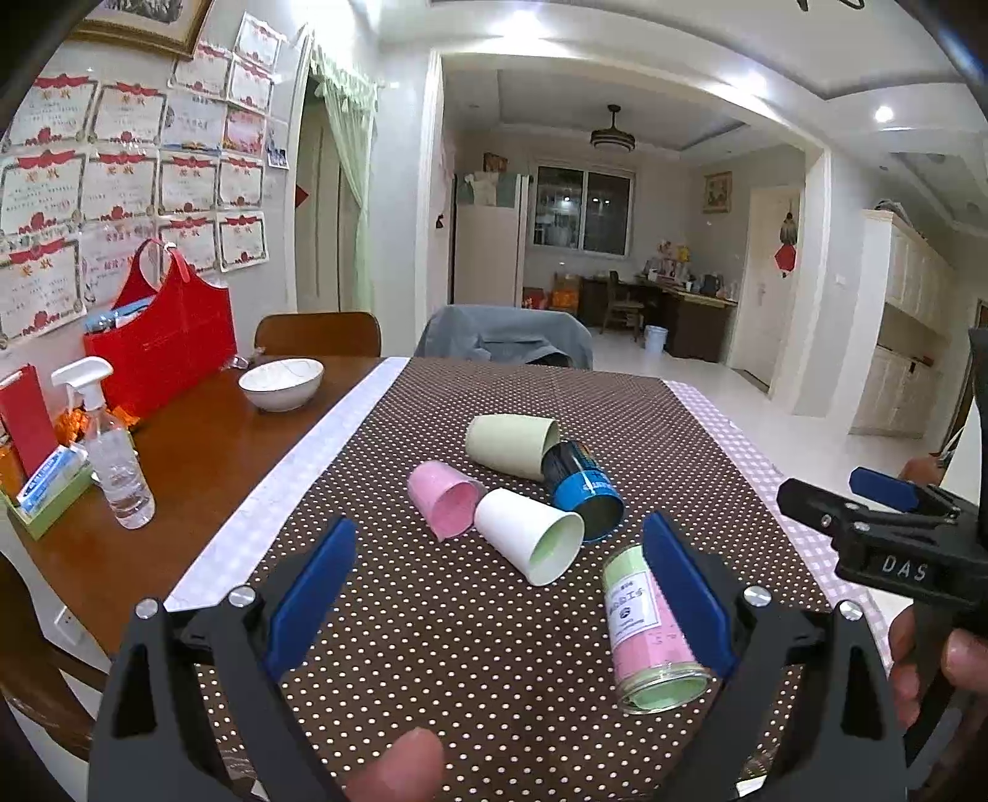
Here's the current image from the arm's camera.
(1) Does the white cup at (530, 538) measure less than 1in from side to side? True or false?
Solution: false
(2) Which lies at the greater depth: the white bowl or the brown dotted cloth?
Solution: white bowl
(3) which is nearer, the pink cup at (444, 494) or the red bag at (180, 340)
Solution: pink cup
